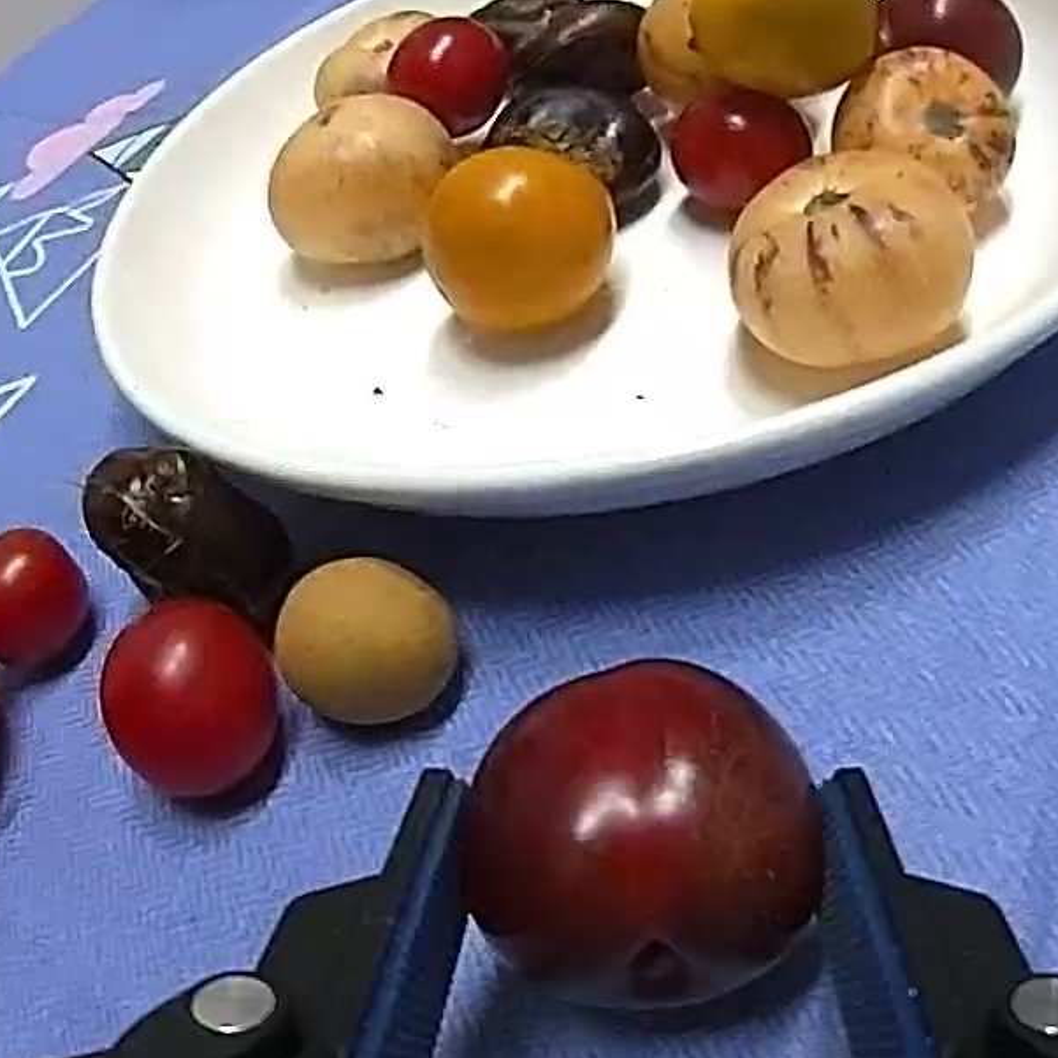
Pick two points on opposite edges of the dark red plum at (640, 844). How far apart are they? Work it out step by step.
True span ≈ 3.7 cm
Opposite edges: (587, 677), (691, 1002)
Span in pixels = √((691 - 587)² + (1002 - 677)²) = 341 px
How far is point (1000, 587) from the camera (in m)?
0.167
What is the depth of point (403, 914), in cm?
9.2
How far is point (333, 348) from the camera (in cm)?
23.3
